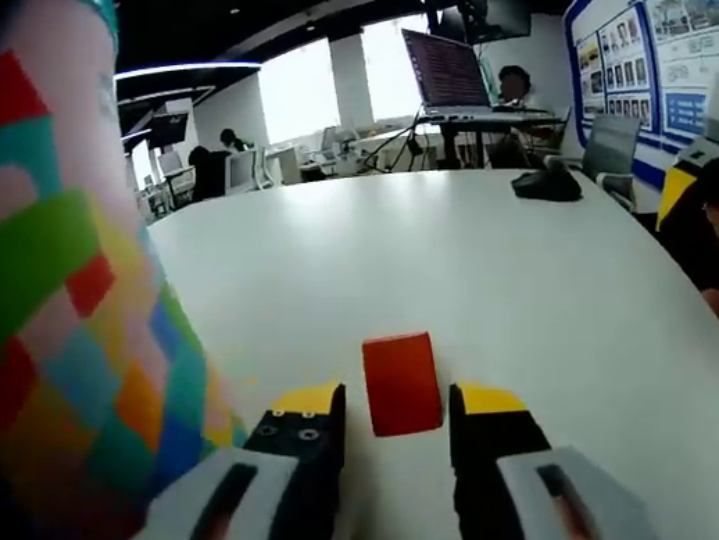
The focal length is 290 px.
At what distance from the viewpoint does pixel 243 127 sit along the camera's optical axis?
5.050 metres

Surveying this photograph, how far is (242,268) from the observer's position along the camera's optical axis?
30.2 cm

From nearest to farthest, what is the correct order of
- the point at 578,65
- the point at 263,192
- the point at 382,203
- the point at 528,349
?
the point at 528,349 < the point at 382,203 < the point at 263,192 < the point at 578,65

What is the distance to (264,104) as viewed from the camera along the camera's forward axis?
474.3 cm

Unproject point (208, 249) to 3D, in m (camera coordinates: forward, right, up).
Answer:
(0.392, -0.225, 0.028)

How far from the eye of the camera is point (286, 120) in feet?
15.586

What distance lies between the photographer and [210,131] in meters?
5.349

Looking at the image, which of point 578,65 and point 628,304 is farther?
point 578,65

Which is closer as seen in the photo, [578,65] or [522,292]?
[522,292]

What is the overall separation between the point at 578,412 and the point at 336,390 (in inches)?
4.28

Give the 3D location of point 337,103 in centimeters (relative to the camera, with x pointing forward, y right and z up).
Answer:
(430.2, -42.1, 276.6)

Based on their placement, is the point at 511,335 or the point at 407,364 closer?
the point at 407,364

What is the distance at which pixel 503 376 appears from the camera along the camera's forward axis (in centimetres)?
12.4

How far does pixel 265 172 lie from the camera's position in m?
3.204

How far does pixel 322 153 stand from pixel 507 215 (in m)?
4.102

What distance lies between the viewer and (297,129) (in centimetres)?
477.8

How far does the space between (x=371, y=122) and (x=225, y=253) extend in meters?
4.562

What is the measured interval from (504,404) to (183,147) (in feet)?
21.403

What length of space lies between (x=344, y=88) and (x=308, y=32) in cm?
132.9

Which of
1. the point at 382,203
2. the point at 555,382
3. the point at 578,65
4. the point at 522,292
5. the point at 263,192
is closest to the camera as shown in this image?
the point at 555,382

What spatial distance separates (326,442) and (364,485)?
0.135 ft

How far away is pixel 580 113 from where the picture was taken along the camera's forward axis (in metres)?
2.577

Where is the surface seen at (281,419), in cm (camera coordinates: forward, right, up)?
(8.7, -2.7, -5.0)
